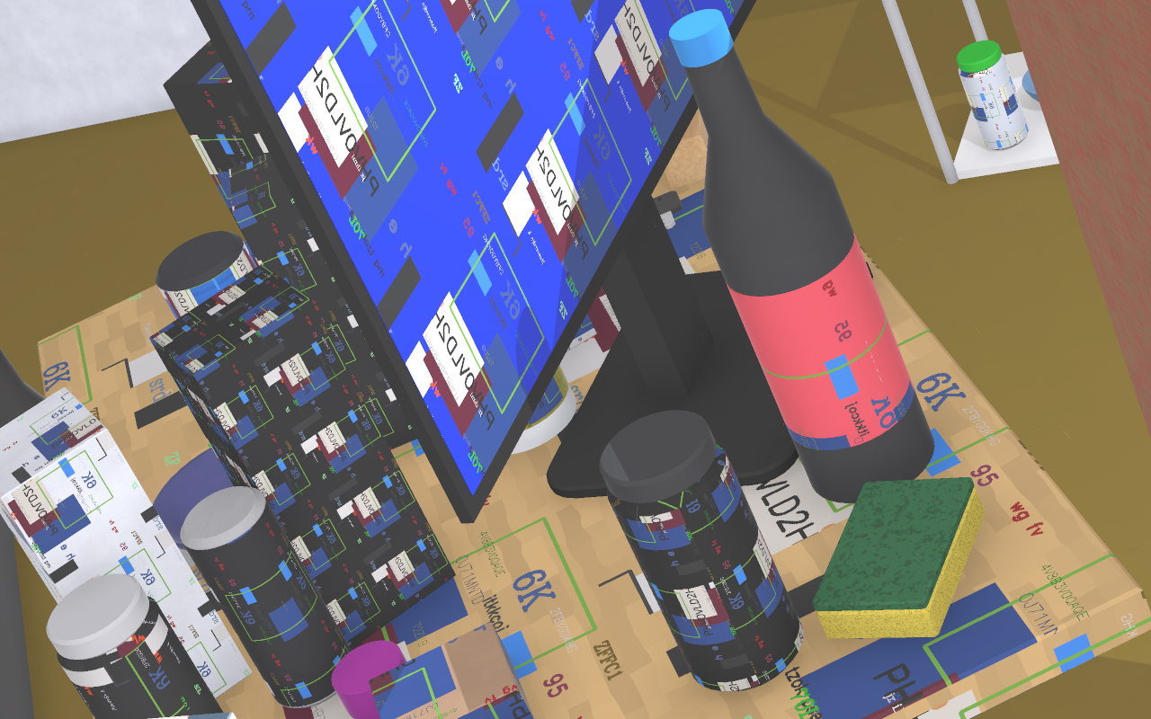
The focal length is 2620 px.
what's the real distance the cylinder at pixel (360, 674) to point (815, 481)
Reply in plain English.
approx 0.28 m
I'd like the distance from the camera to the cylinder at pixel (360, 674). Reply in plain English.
It's 1.51 m away.
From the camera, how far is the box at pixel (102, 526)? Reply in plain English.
1.51 m, roughly.
